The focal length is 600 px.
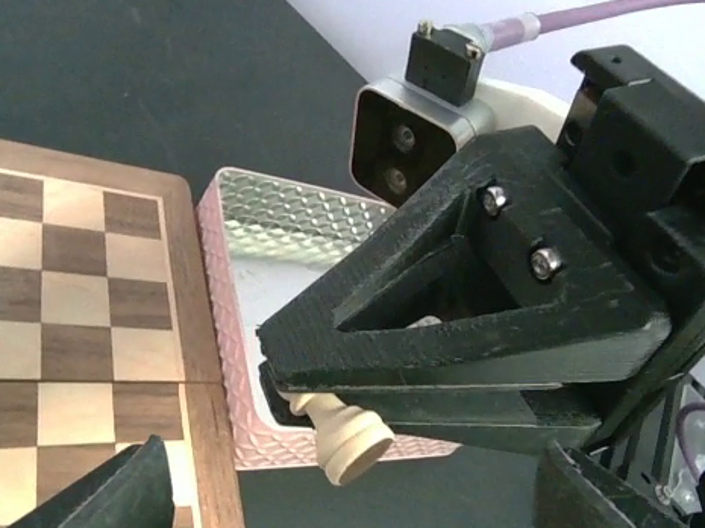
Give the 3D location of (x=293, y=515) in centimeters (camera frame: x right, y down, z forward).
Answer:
(-3.0, 12.9, 30.1)

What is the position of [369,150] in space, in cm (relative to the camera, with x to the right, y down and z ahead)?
(0.6, -3.9, 20.8)

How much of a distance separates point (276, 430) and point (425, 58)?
172 mm

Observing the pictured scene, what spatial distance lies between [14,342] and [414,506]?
0.758 ft

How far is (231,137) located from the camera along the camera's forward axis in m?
0.459

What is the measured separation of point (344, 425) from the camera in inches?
4.69

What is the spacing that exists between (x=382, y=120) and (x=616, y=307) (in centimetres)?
10.7

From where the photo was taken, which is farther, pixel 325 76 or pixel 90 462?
pixel 325 76

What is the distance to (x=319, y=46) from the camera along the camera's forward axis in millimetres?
633

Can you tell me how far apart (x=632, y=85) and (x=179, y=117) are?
369 mm

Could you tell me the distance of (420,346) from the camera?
0.391 ft

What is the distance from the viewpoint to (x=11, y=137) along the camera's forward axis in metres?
0.346

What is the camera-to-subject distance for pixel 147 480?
3.31 inches

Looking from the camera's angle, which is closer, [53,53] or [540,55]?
[53,53]

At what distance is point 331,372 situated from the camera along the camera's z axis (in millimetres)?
119

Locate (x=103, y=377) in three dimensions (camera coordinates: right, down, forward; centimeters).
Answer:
(-11.2, 5.1, 26.5)

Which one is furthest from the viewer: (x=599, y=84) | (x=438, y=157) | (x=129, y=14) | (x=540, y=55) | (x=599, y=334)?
(x=540, y=55)

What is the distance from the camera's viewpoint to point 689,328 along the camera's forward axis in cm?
11.7

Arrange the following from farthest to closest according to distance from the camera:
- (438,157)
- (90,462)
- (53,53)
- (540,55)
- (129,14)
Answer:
(540,55)
(129,14)
(53,53)
(90,462)
(438,157)

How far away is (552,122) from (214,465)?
0.667ft

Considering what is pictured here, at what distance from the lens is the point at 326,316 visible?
5.00 inches

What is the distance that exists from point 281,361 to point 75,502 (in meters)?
0.056

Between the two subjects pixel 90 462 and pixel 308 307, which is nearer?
pixel 308 307
